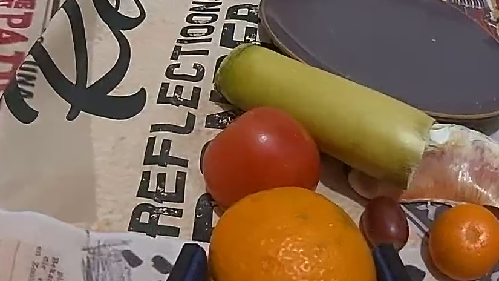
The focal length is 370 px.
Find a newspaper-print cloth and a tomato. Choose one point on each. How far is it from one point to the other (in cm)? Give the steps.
Newspaper-print cloth: at (12, 147), depth ≈ 14.9 cm
Tomato: at (264, 150), depth ≈ 14.1 cm
Offset across the image ≈ 13.1 cm
Depth offset = 14.9 − 14.1 = 0.8 cm
Total distance = √(offset across the image² + depth offset²) = √(13.1² + 0.8²) = 13.1 cm
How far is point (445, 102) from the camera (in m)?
0.210
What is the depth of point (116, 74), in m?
0.203
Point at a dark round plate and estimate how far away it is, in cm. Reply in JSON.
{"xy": [378, 33], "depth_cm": 27.0}
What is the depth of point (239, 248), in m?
0.102
